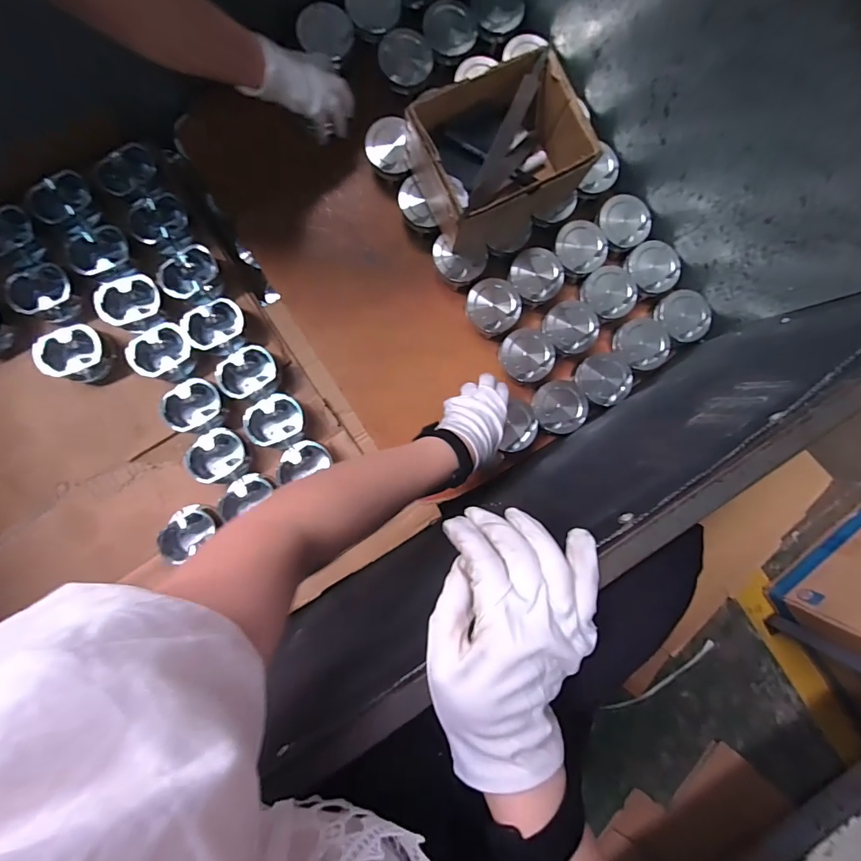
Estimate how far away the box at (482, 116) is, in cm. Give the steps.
Opposite edges: (421, 192), (587, 117)
Actual size ≈ 23.5 cm
Size in pixels = √((587 - 421)² + (192 - 117)²) = 182 px
Focal length ≈ 430 px
Depth = focal length · actual size / size in pixels = 430 · 23.5 / 182 = 55.5 cm
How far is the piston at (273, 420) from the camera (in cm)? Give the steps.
Opposite edges: (242, 420), (304, 420)
Actual size ≈ 8.7 cm
Size in pixels = 304 - 242 = 62 px
Depth = focal length · actual size / size in pixels = 430 · 8.7 / 62 = 60.3 cm
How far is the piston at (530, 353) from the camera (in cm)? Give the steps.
Opposite edges: (498, 354), (555, 354)
Actual size ≈ 8.4 cm
Size in pixels = 555 - 498 = 57 px
Depth = focal length · actual size / size in pixels = 430 · 8.4 / 57 = 63.4 cm
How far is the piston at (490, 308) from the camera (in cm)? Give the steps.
Opposite edges: (494, 278), (494, 337)
Actual size ≈ 8.5 cm
Size in pixels = 337 - 278 = 59 px
Depth = focal length · actual size / size in pixels = 430 · 8.5 / 59 = 61.9 cm
